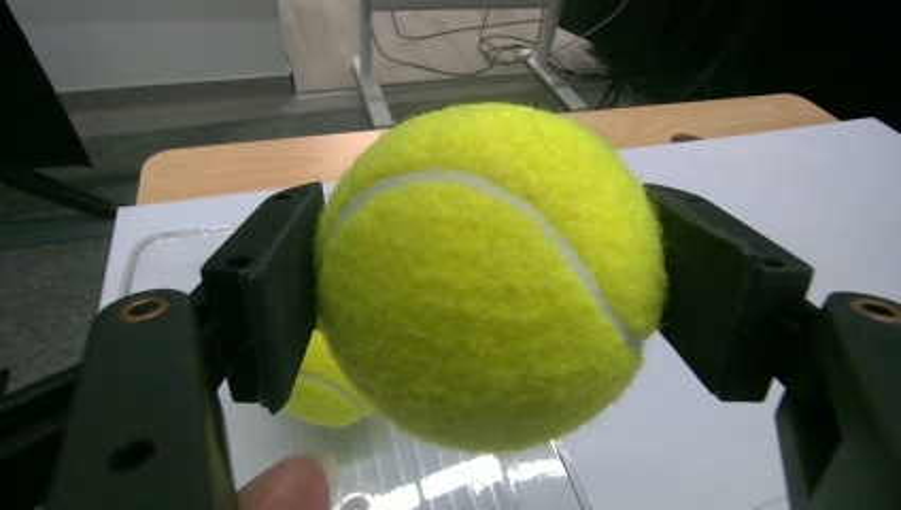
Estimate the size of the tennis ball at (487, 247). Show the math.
Actual size ≈ 6.7 cm
Endpoints: (477, 104), (503, 449)
Apparent size = √((503 − 477)² + (449 − 104)²) = 346 px
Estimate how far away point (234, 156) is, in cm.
42.1
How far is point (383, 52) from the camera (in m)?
1.997
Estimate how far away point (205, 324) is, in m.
0.077
